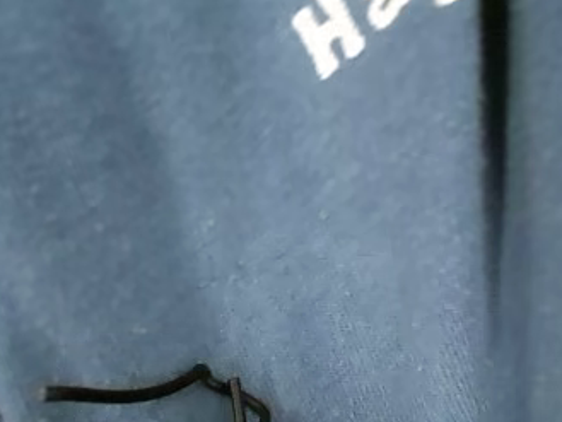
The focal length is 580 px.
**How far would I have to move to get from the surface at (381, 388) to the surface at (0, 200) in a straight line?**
6.8cm or so.

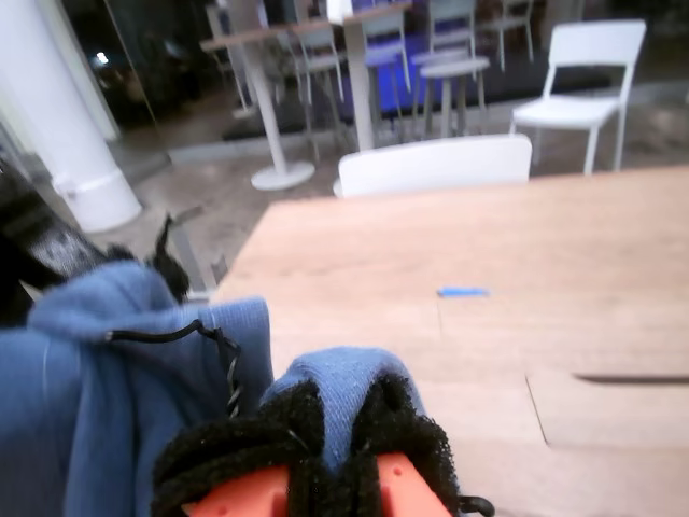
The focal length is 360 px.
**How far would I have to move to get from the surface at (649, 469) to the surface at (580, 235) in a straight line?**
44.5cm or so.

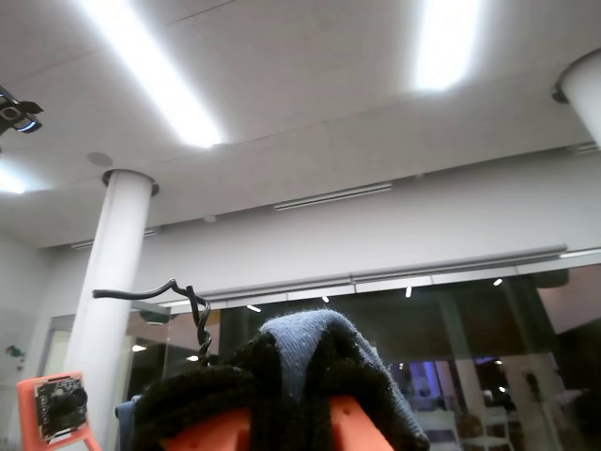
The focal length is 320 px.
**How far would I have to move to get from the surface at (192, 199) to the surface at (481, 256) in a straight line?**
278.9cm or so.

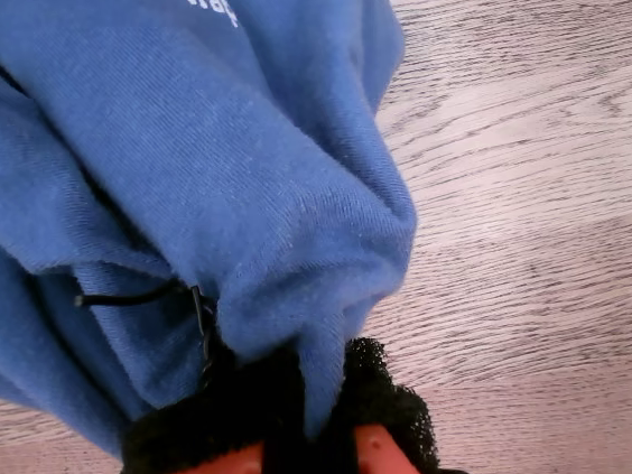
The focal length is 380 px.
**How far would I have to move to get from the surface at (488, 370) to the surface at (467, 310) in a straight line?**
3.5cm or so.

